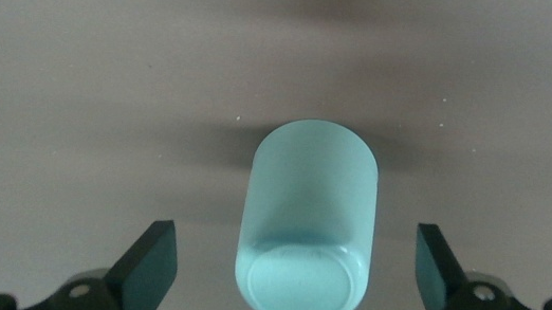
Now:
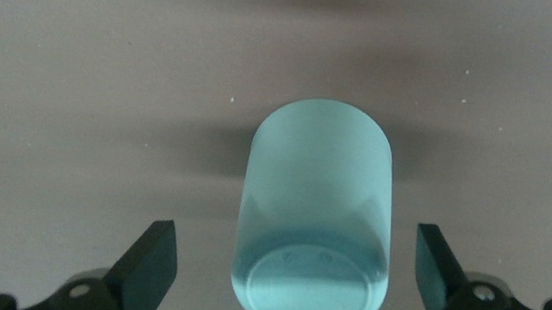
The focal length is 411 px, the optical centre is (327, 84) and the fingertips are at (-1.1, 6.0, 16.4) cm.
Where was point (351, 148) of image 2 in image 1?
[342, 164]
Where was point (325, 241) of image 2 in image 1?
[315, 242]
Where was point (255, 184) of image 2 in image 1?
[257, 192]
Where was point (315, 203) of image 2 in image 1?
[308, 211]
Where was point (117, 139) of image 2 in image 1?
[132, 142]
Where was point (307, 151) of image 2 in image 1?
[302, 167]
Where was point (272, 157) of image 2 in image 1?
[271, 171]
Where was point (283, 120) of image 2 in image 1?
[283, 138]
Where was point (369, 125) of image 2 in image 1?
[359, 143]
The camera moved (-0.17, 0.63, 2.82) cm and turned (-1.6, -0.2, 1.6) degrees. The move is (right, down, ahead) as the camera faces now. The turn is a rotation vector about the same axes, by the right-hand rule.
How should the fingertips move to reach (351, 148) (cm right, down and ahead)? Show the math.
In image 1: (342, 164)
Lens distortion: small
Without the rotation = (342, 164) rotated by (1.6, 0.2, -1.6) degrees = (345, 152)
Shift in x = 345 − 351 = -6 px, too small to triangulate
Depth by eye ≈ 18.0 cm
Right of the camera = (x − centre x) × depth ÷ focal length = (351 − 327) × 18.0 ÷ 411 = 1.1 cm
Down from the camera = (y − centre y) × depth ÷ focal length = (148 − 84) × 18.0 ÷ 411 = 2.8 cm
Offset = (right, down, depth) − fingertips = (1.1, 2.8, 18.0) − (-1.1, 6.0, 16.4) = (2.2, -3.2, 1.6) cm
Is that point where the fingertips would close? no
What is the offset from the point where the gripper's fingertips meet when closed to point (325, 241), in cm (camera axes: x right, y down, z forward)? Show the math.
In image 1: (315, 242)
Lens distortion: small
Without the rotation = (315, 242) rotated by (1.6, 0.2, -1.6) degrees = (321, 229)
Shift in y = 229 − 241 = -12 px
Pixels from centre = 229 − 84 = 145 px
Depth = (focal length × move down − pixels from centre × move ahead) ÷ shift = (411 × 0.63 − 145 × 2.82) ÷ (-12) = (258.93 − 408.9) ÷ (-12) = -149.97 ÷ (-12) = 12.5 cm
Right of the camera = (x − centre x) × depth ÷ focal length = (325 − 327) × 12.5 ÷ 411 = -0.1 cm
Down from the camera = (y − centre y) × depth ÷ focal length = (241 − 84) × 12.5 ÷ 411 = 4.8 cm
Offset = (right, down, depth) − fingertips = (-0.1, 4.8, 12.5) − (-1.1, 6.0, 16.4) = (1.0, -1.2, -3.9) cm
Is that point where the fingertips would close? maybe
